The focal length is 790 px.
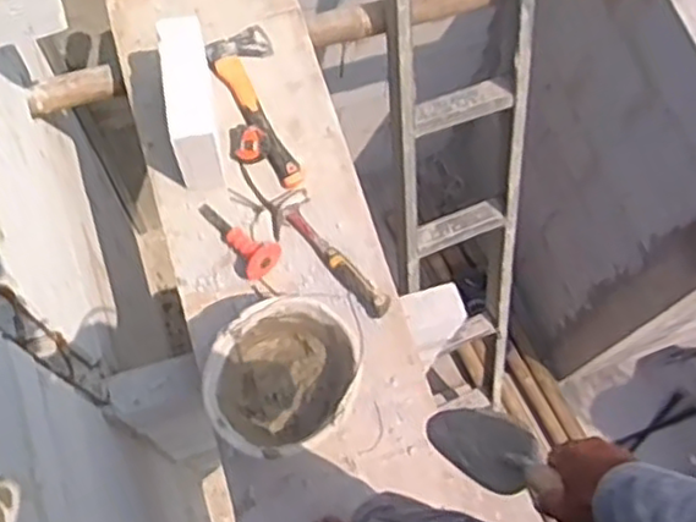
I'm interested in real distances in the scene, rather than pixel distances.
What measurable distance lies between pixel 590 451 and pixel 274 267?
87.6 cm

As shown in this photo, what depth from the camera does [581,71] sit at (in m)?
2.325

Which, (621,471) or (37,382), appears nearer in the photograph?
(621,471)

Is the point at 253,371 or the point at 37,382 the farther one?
the point at 253,371

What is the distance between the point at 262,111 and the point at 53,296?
523 millimetres

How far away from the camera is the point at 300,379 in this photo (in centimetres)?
133.3

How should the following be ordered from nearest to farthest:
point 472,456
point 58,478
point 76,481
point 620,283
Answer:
1. point 472,456
2. point 58,478
3. point 76,481
4. point 620,283

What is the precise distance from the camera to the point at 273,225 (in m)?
1.462

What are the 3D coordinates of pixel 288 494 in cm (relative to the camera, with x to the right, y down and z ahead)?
(-9.9, 38.5, 130.5)

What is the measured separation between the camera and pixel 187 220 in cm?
146.4

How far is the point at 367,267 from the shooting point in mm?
1426

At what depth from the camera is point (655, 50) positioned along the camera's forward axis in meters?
1.973

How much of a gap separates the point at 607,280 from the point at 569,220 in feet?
0.771

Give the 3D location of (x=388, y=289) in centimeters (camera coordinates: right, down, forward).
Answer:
(7.1, 5.0, 141.1)

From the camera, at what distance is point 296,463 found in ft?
4.326

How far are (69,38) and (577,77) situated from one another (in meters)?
1.462

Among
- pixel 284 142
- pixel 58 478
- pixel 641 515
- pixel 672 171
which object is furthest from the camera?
pixel 672 171

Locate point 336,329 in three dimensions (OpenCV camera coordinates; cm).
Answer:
(-1.8, 10.9, 125.7)

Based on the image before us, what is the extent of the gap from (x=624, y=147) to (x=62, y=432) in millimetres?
1634

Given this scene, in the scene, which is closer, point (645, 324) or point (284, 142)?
point (284, 142)

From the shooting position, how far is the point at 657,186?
2.061 m

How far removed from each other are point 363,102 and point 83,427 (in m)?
1.906

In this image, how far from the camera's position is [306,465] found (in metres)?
1.315
